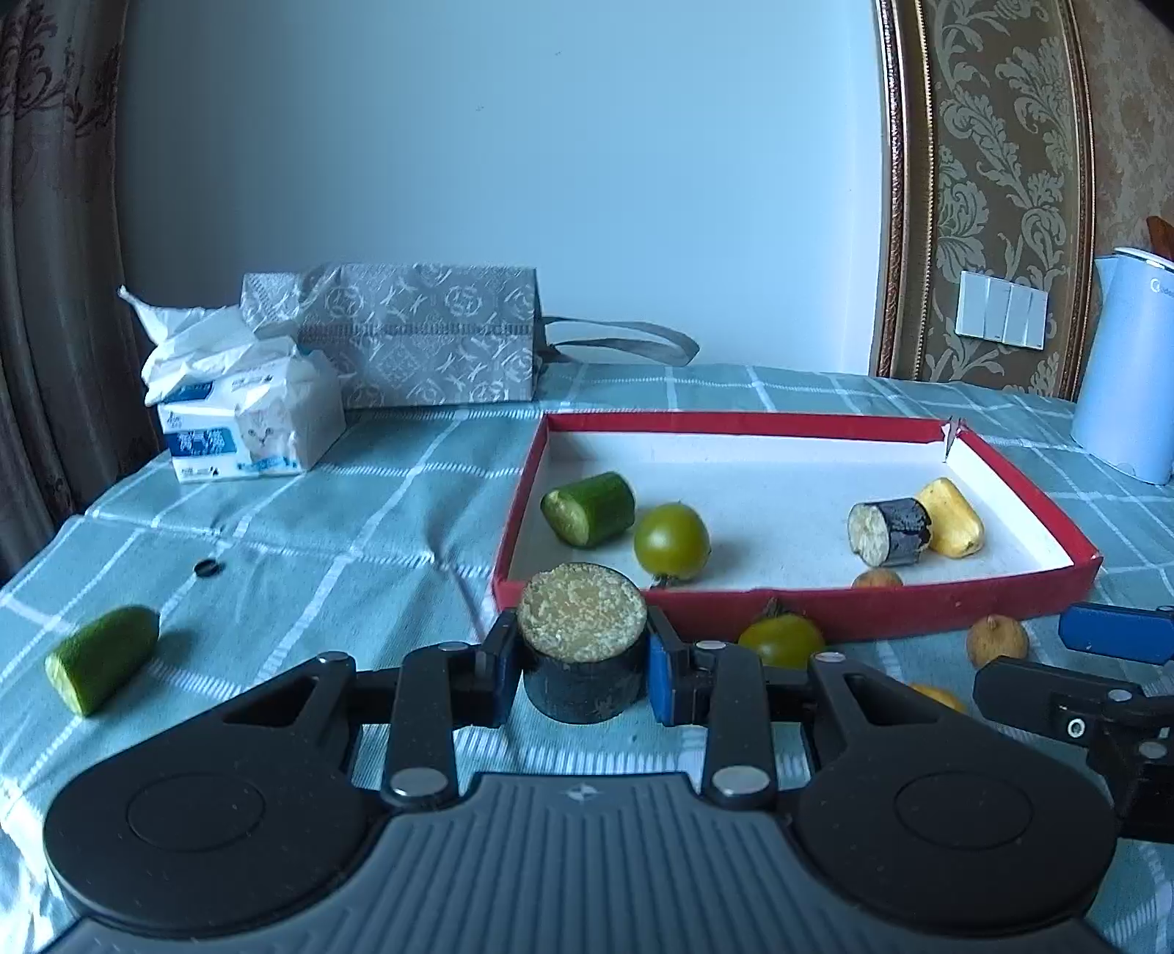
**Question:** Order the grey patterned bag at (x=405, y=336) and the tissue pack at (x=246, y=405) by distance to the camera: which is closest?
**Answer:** The tissue pack

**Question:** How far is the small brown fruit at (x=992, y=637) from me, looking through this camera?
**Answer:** 7.0 inches

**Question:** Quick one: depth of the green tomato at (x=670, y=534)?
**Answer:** 9.6 inches

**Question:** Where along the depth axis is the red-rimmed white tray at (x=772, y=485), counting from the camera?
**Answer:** 13.2 inches

